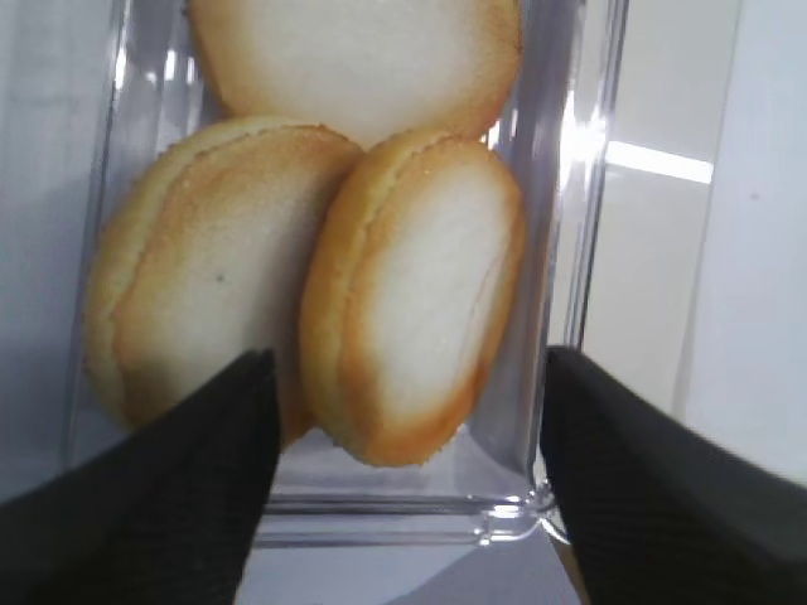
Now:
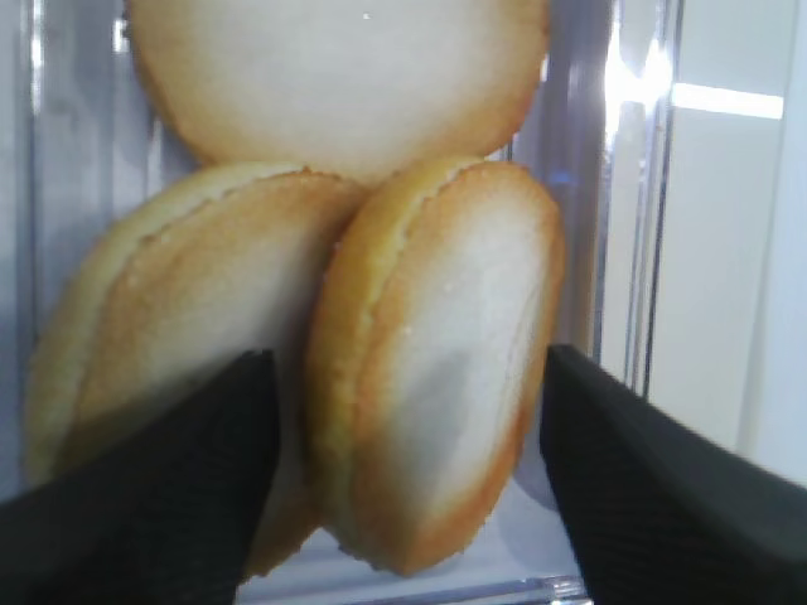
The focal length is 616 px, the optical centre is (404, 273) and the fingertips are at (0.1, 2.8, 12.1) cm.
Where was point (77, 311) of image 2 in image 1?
[144, 200]
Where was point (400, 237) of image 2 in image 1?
[391, 177]
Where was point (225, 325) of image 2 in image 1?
[249, 237]
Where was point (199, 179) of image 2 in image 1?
[241, 120]
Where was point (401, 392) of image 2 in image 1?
[382, 302]
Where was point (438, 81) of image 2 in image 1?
[430, 78]
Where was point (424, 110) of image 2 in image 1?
[416, 103]
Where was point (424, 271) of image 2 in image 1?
[408, 209]
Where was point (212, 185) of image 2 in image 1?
[250, 125]
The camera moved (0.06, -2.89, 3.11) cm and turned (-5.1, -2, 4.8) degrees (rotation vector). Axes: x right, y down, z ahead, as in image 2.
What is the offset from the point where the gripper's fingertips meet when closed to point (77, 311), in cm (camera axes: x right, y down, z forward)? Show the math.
Match in image 1: (144, 200)
Lens distortion: small
Without the rotation = (144, 200) rotated by (5.1, 2, -4.8) degrees = (158, 166)
Parallax in y = 166 - 311 = -145 px
Pixels from centre = 166 - 273 = -107 px
Depth = (focal length × move down - pixels from centre × move ahead) / parallax = (616 × (-2.89) - (-107) × 3.11) / (-145) = (-1780.24 - (-332.77)) / (-145) = -1447.47 / (-145) = 10.0 cm
Right of the camera = (x - centre x) × depth / focal length = (77 - 404) × 10.0 / 616 = -5.3 cm
Down from the camera = (y - centre y) × depth / focal length = (311 - 273) × 10.0 / 616 = 0.6 cm
From the fingertips = (right, down, depth) - fingertips = (-5.3, 0.6, 10.0) - (0.1, 2.8, 12.1) = (-5.4, -2.2, -2.1) cm
Is that point where the fingertips would close? no
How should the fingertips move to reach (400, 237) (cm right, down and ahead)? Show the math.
Match in image 1: (391, 177)
Lens distortion: small
Without the rotation = (391, 177) rotated by (5.1, 2, -4.8) degrees = (402, 121)
Parallax in y = 121 - 237 = -116 px
Pixels from centre = 121 - 273 = -152 px
Depth = (focal length × move down - pixels from centre × move ahead) / parallax = (616 × (-2.89) - (-152) × 3.11) / (-116) = (-1780.24 - (-472.72)) / (-116) = -1307.52 / (-116) = 11.3 cm
Right of the camera = (x - centre x) × depth / focal length = (400 - 404) × 11.3 / 616 = -0.1 cm
Down from the camera = (y - centre y) × depth / focal length = (237 - 273) × 11.3 / 616 = -0.7 cm
From the fingertips = (right, down, depth) - fingertips = (-0.1, -0.7, 11.3) - (0.1, 2.8, 12.1) = (-0.2, -3.5, -0.8) cm
Is that point where the fingertips would close? no
